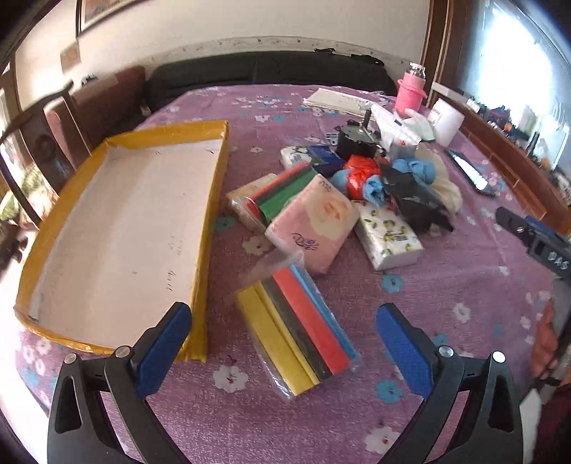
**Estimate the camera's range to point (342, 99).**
52.1 centimeters

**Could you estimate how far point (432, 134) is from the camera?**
37.9 centimeters

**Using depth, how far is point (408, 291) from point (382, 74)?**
173.4 centimeters

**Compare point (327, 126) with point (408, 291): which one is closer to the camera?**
Point (408, 291)

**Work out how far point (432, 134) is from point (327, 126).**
25.9 centimeters

